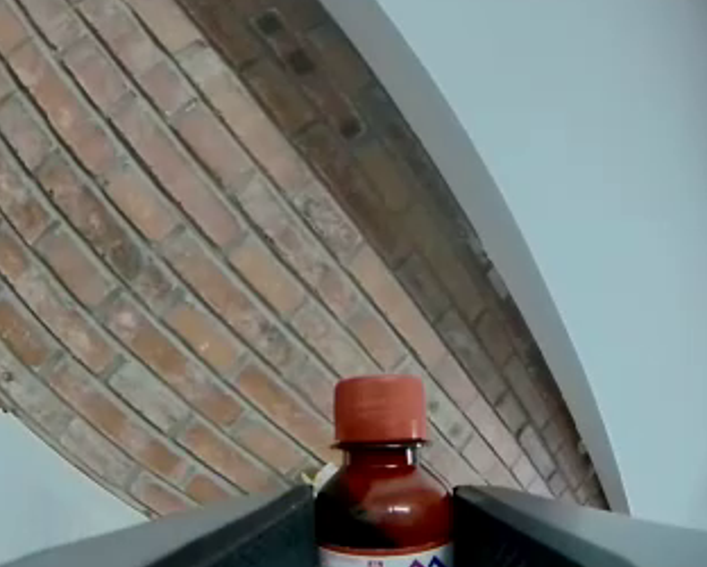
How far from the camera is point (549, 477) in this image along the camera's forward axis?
2.438 ft

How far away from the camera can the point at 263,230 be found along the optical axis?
46.6cm

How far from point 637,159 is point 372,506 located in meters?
0.778

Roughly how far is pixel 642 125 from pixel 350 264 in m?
0.664

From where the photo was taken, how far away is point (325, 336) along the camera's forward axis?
1.656 feet

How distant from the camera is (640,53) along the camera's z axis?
0.536m

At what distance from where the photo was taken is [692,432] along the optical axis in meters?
0.841

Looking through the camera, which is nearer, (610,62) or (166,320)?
(166,320)

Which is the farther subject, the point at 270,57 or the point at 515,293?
the point at 515,293

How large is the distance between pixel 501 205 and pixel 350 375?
0.337 m

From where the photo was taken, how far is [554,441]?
2.393ft

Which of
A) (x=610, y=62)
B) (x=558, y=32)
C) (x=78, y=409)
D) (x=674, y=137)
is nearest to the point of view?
(x=78, y=409)

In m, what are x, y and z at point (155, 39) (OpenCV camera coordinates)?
(-0.272, -0.337, 0.393)

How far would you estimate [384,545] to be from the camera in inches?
3.52

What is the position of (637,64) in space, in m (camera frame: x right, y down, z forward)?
(0.582, -0.487, 0.531)

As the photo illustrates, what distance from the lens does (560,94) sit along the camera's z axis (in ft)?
1.480

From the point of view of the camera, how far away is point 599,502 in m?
0.888

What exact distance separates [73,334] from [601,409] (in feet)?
2.989

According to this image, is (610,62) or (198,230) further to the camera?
(610,62)

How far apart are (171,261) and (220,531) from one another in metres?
0.417

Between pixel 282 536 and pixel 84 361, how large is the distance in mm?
454

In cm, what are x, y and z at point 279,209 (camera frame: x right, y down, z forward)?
(-10.2, -10.3, 47.1)

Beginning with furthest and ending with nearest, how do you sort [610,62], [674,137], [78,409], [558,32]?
1. [674,137]
2. [610,62]
3. [558,32]
4. [78,409]
